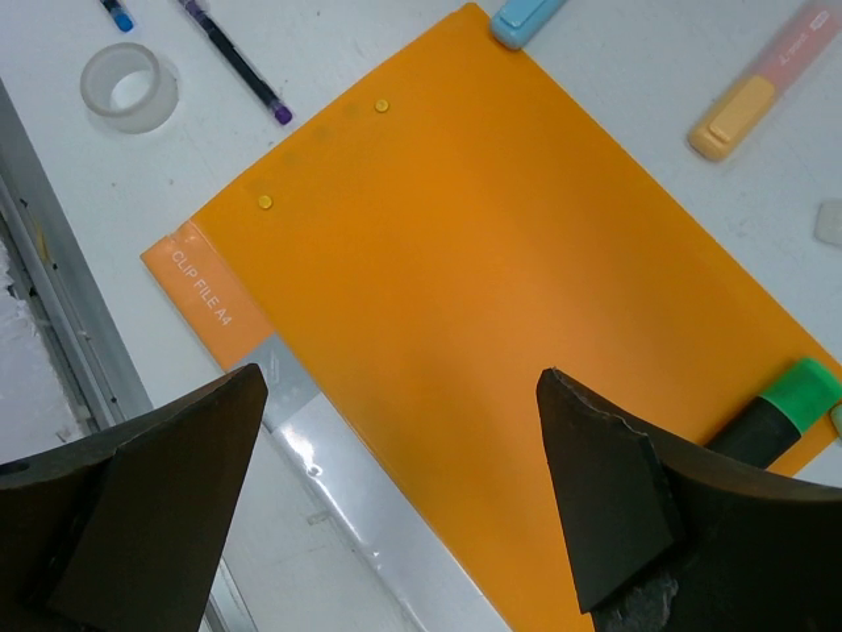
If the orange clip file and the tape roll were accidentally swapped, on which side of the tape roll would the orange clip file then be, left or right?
left
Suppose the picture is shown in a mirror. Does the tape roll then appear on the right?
yes
